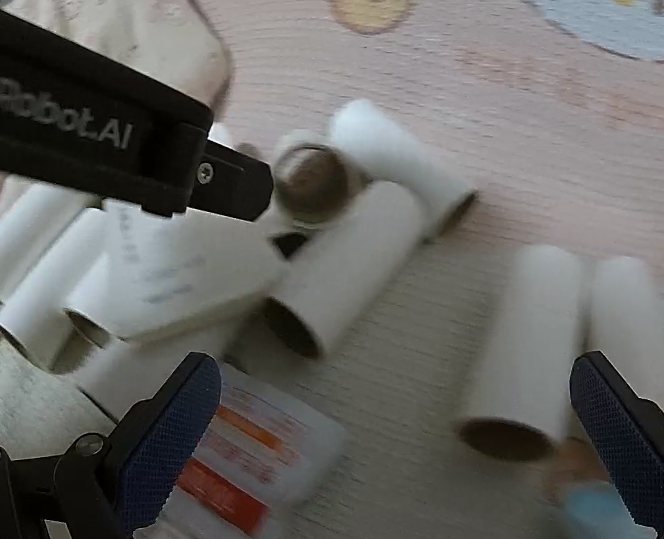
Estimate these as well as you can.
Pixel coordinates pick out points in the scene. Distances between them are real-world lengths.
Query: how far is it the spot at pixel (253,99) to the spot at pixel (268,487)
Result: ~32 centimetres
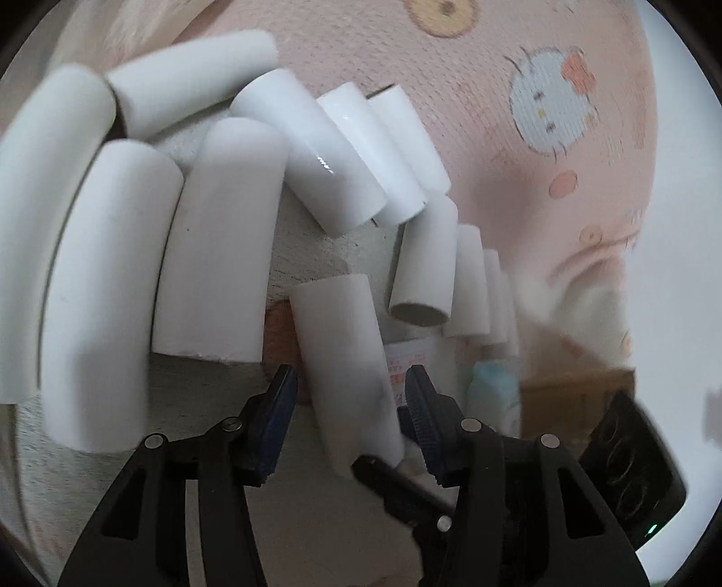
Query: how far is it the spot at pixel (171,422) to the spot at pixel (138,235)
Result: ~8 centimetres
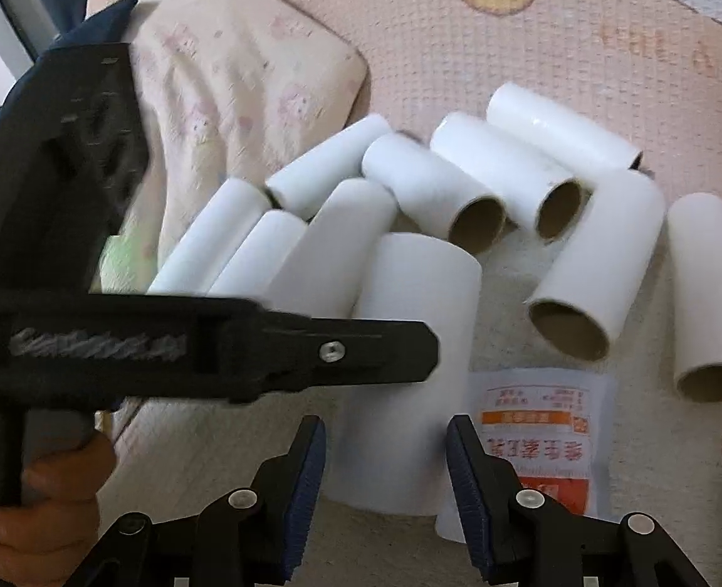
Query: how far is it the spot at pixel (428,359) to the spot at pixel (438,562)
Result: ~10 centimetres
